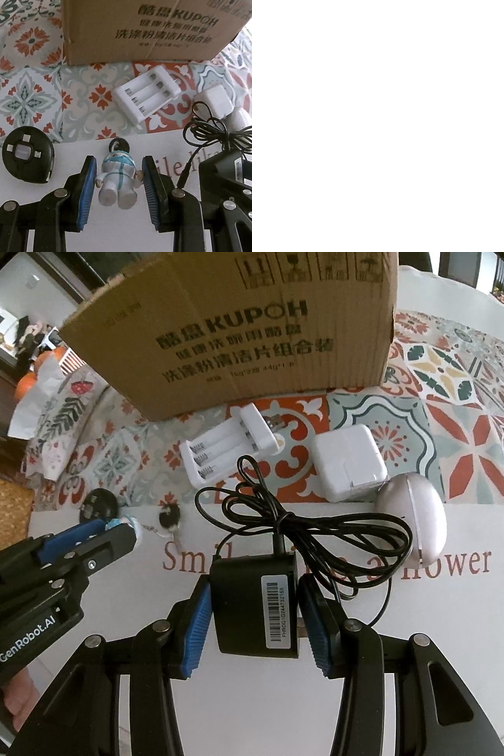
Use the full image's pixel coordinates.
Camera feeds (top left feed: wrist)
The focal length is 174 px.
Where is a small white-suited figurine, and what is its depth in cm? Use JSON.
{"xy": [118, 175], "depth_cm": 10.3}
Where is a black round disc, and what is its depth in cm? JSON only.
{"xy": [27, 158], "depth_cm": 13.9}
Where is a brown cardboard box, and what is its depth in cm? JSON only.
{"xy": [149, 2], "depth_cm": 12.5}
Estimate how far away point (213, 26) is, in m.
0.165
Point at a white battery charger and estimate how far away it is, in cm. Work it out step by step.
Pixel: (146, 92)
Opposite edges: (135, 78), (158, 110)
Apparent span = sqrt((158 - 135)^2 + (110 - 78)^2) = 39 px
True span: about 4.8 cm
Depth = focal length * true span / apparent span = 174 * 4.8 / 39 = 21.4 cm
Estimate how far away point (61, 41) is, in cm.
21.6
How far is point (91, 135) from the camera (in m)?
0.184
